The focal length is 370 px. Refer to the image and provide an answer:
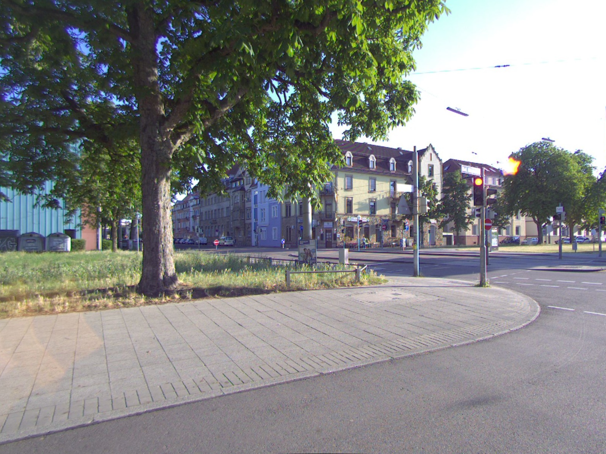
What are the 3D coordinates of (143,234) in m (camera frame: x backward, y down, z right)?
(-7.85, 0.16, -3.25)

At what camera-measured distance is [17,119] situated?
440 inches

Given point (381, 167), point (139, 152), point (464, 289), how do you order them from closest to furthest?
point (139, 152) → point (464, 289) → point (381, 167)

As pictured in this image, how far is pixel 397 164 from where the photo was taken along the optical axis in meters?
62.6

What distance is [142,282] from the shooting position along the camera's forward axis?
776 centimetres

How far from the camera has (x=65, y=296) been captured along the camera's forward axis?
23.4 ft

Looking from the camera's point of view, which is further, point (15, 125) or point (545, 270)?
point (545, 270)

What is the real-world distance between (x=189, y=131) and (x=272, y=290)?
3904mm

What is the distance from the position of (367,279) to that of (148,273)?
5.73m

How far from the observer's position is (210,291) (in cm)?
795

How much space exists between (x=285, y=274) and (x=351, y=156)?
49.7 metres

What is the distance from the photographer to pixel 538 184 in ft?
195

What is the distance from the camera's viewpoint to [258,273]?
11.4m

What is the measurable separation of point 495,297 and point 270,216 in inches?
2451

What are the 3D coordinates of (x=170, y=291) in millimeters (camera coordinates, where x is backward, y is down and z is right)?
(-7687, 1257, -2651)

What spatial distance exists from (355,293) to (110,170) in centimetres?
915

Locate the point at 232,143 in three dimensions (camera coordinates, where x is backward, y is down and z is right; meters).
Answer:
(-12.40, -2.61, -2.28)

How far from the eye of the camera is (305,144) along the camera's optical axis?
35.8 feet

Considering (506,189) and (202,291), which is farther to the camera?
(506,189)

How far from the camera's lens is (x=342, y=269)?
1117 cm

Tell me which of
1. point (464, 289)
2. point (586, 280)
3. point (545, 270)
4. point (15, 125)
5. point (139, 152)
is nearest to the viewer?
point (139, 152)

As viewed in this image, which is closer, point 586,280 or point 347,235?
point 586,280

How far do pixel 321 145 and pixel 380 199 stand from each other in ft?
166
